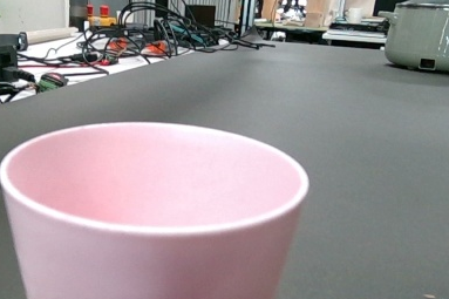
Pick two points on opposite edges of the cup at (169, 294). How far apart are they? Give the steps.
Actual size: about 5.7 cm
Endpoints: (27, 294), (274, 294)
Apparent size = 274 - 27 = 247 px
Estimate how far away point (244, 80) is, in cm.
77.8
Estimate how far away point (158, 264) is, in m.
0.082
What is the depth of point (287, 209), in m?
0.090
